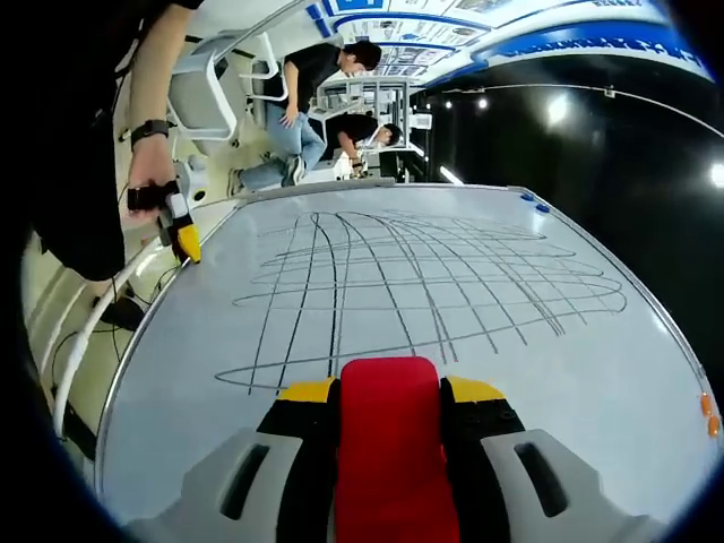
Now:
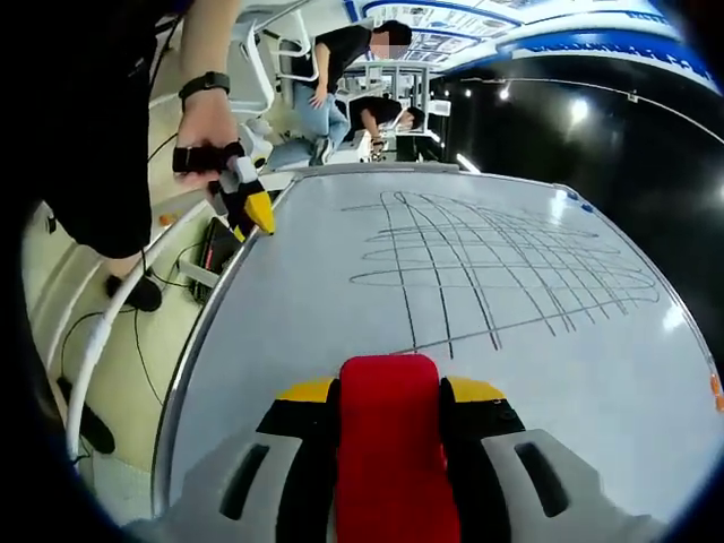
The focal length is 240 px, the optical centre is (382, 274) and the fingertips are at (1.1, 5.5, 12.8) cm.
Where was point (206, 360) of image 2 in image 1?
[137, 377]
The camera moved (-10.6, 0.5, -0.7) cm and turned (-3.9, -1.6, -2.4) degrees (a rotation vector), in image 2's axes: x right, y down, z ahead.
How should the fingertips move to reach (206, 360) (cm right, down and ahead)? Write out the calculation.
Same point in image 1: (137, 377)
Lens distortion: too large to triangulate
Estimated depth ≈ 13.4 cm
Right of the camera ≈ -13.2 cm
Down from the camera ≈ 6.4 cm
Offset = (right, down, depth) - fingertips = (-13.2, 6.4, 13.4) - (1.1, 5.5, 12.8) = (-14.3, 0.9, 0.6) cm
Between the fingers? no
